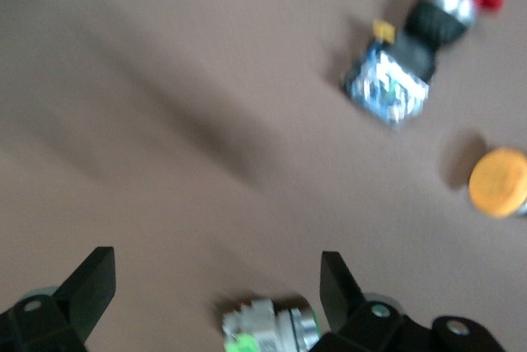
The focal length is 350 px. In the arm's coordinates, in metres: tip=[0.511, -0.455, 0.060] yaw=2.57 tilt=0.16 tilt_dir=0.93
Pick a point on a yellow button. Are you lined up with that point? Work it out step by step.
Yellow button: pixel (497, 184)
Going straight down, the gripper lands at: (225, 210)
Gap right in the image ≈ 0.154 m
Gap up in the image ≈ 0.025 m
Image right, in the arm's axes = (cos(yaw), sin(yaw)) = (cos(2.57), sin(2.57)) = (-0.841, 0.541)
Image up, in the arm's axes = (-sin(yaw), cos(yaw)) = (-0.541, -0.841)
Move = gap right × image right + gap up × image up = 0.154 × (-0.841, 0.541) + 0.025 × (-0.541, -0.841) = (-0.143, 0.062) m
New position = tip + move = (0.511, -0.455) + (-0.143, 0.062) = (0.368, -0.393) m
Distance to move = √((-0.143)² + 0.062²) = 0.156 m
Lined up (within 0.02 m)? 0.156 ≥ 0.02, so no
